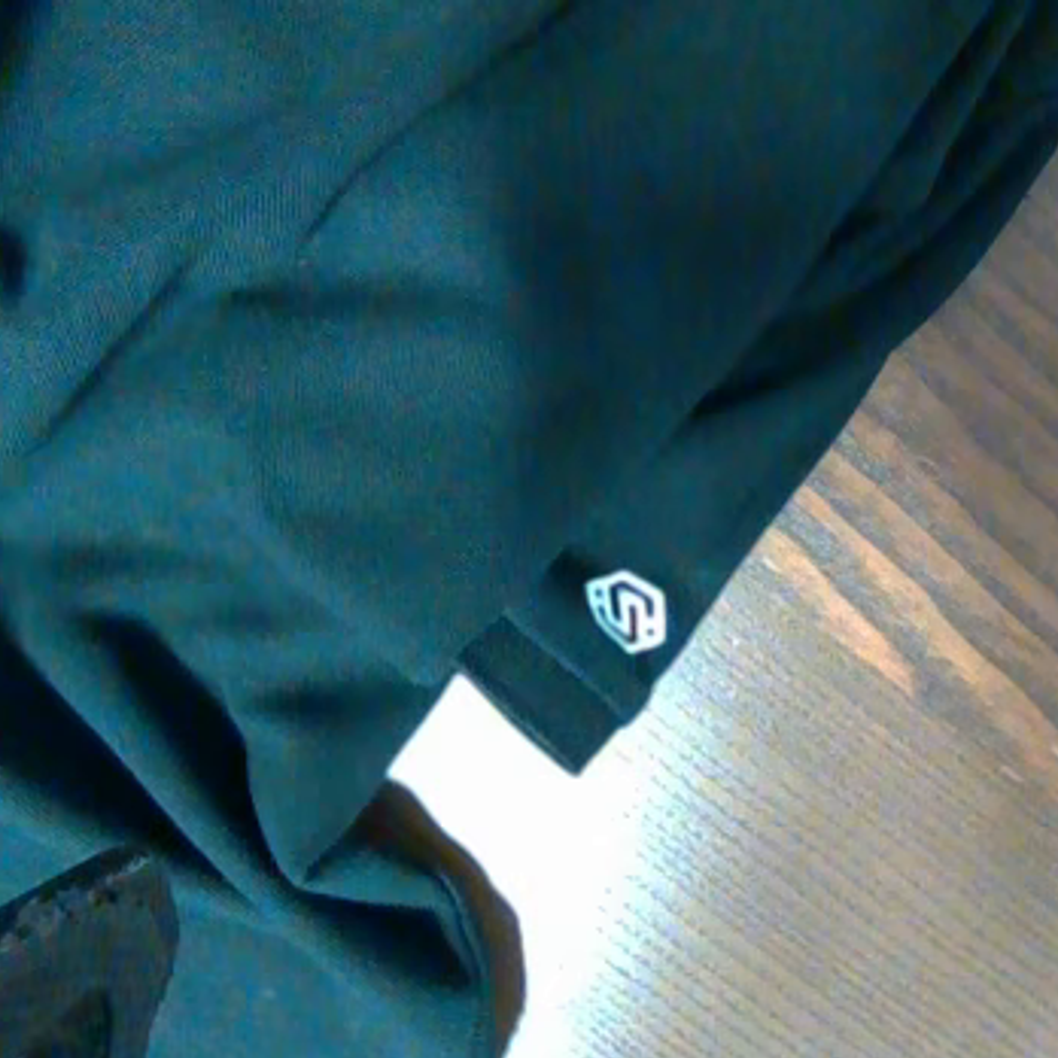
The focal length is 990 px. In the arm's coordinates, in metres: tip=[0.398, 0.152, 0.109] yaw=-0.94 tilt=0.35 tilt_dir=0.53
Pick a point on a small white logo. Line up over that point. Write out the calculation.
Small white logo: pixel (624, 603)
Going straight down, the gripper lands at: (618, 656)
Error right in the image ≈ 0.001 m
Error up in the image ≈ 0.010 m
Image right, in the arm's axes = (cos(yaw), sin(yaw)) = (cos(-0.94), sin(-0.94)) = (0.590, -0.808)
Image up, in the arm's axes = (-sin(yaw), cos(yaw)) = (0.808, 0.590)
Move = error right × image right + error up × image up = 0.001 × (0.590, -0.808) + 0.010 × (0.808, 0.590) = (0.009, 0.005) m
Target = tip + move = (0.398, 0.152) + (0.009, 0.005) = (0.407, 0.157) m
Length of the move = √(0.009² + 0.005²) = 0.010 m
Already lined up (within 0.02 m)? 0.010 < 0.02, so yes
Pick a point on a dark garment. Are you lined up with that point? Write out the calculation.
Dark garment: pixel (247, 332)
Going straight down, the gripper lands at: (618, 656)
Error right in the image ≈ -0.068 m
Error up in the image ≈ 0.063 m
Image right, in the arm's axes = (cos(yaw), sin(yaw)) = (cos(-0.94), sin(-0.94)) = (0.590, -0.808)
Image up, in the arm's axes = (-sin(yaw), cos(yaw)) = (0.808, 0.590)
Move = error right × image right + error up × image up = -0.068 × (0.590, -0.808) + 0.063 × (0.808, 0.590) = (0.011, 0.092) m
Target = tip + move = (0.398, 0.152) + (0.011, 0.092) = (0.409, 0.244) m
Length of the move = √(0.011² + 0.092²) = 0.093 m
Lined up (within 0.02 m)? 0.093 ≥ 0.02, so no
